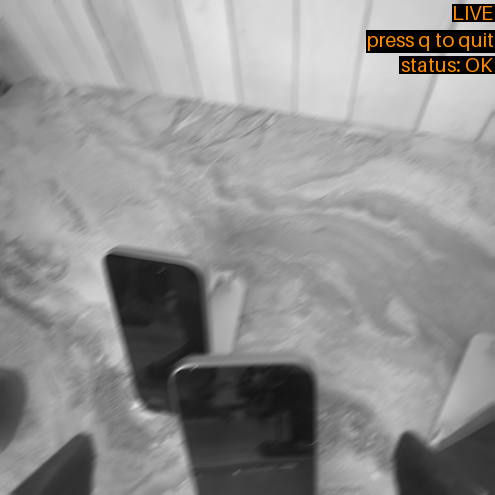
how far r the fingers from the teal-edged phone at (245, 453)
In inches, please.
3.5
